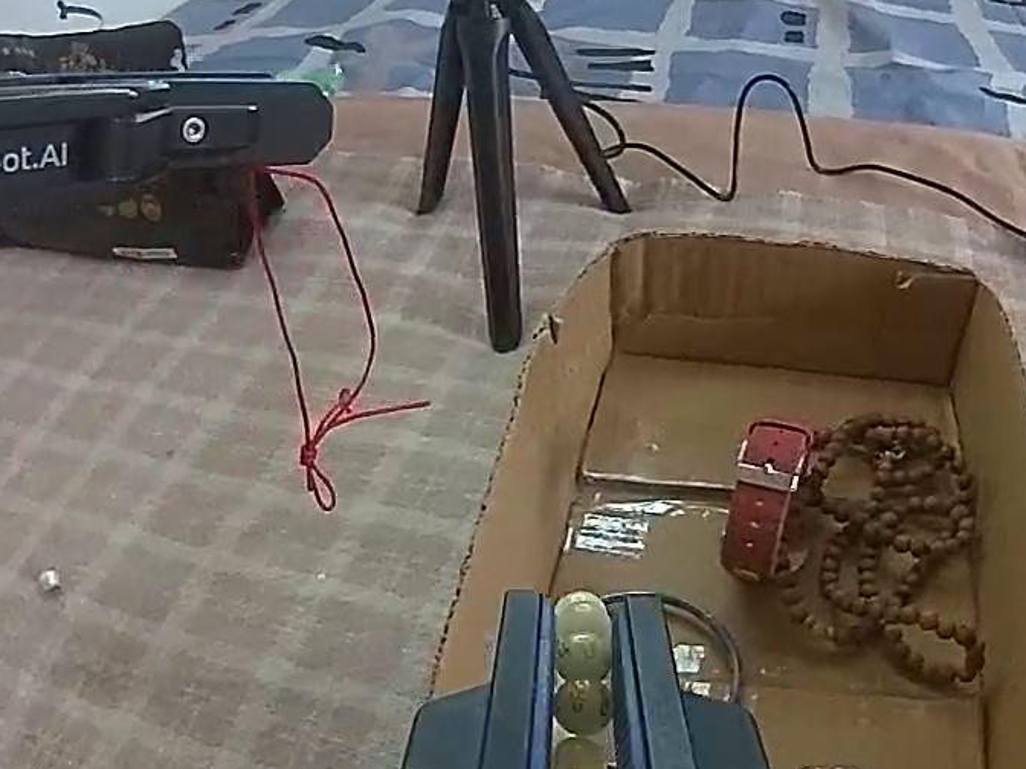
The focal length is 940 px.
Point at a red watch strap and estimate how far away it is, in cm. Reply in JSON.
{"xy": [768, 499], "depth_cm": 29.3}
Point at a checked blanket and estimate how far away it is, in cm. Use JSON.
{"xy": [70, 534], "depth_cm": 36.4}
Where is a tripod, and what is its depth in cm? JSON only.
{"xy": [492, 173], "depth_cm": 43.2}
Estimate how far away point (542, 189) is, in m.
0.56
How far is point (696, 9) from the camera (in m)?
0.84
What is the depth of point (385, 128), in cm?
62.3
